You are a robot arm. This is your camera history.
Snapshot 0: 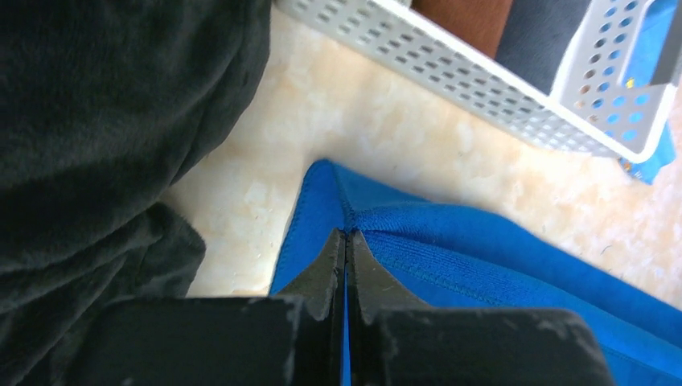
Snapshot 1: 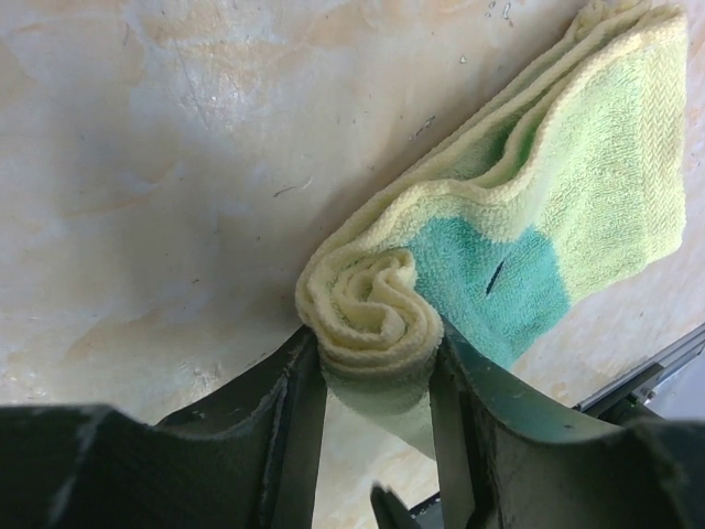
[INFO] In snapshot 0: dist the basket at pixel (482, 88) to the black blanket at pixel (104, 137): 21.4 cm
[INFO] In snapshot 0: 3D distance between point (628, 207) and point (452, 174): 24.5 cm
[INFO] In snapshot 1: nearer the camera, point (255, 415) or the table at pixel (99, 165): point (255, 415)
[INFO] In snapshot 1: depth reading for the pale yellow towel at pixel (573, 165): 16.3 cm
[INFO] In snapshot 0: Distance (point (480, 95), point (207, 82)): 18.4 cm
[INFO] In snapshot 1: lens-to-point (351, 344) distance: 12.3 cm
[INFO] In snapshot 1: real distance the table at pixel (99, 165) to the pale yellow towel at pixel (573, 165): 14.5 cm
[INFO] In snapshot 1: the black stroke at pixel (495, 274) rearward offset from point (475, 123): 2.8 cm
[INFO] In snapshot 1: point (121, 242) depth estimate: 10.4 cm
